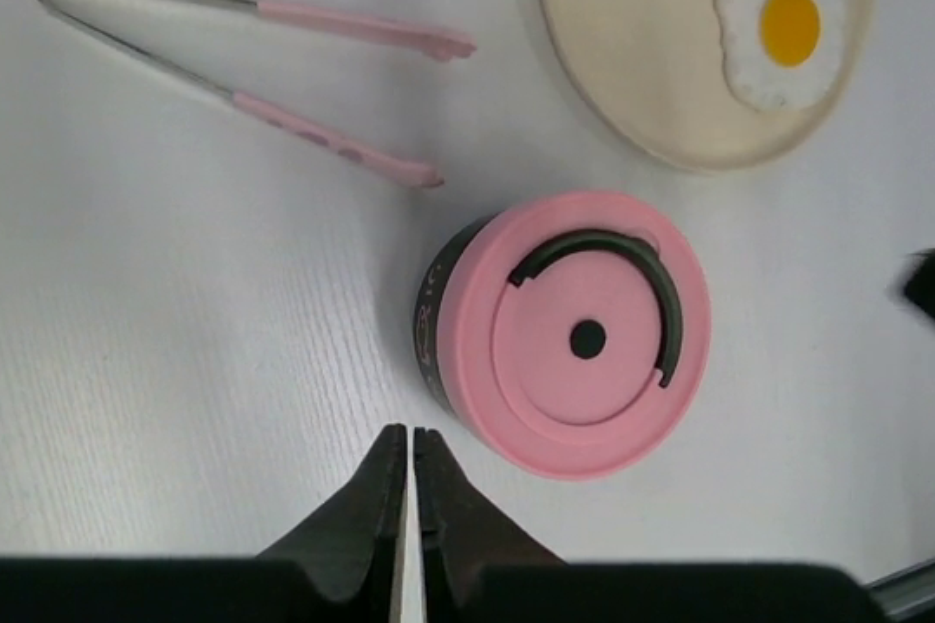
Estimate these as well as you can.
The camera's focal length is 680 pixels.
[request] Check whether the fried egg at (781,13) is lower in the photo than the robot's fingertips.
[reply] No
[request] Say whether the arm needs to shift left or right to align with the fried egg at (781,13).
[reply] Right
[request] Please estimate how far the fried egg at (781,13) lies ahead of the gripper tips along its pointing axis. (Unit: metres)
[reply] 0.297 metres
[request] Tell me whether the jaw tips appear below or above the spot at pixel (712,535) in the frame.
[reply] Above
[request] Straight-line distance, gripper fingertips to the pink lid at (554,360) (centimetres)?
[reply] 14.1 centimetres
